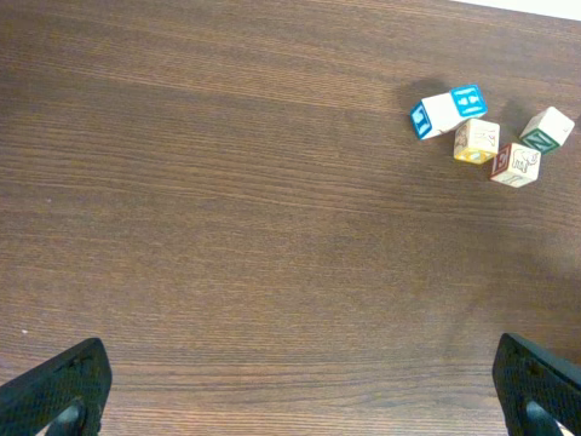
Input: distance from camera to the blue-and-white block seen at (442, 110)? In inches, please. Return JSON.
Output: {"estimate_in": 14.6}
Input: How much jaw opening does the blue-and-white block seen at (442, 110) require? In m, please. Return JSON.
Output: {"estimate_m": 0.034}
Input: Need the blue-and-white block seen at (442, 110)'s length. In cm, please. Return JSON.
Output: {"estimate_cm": 7.0}
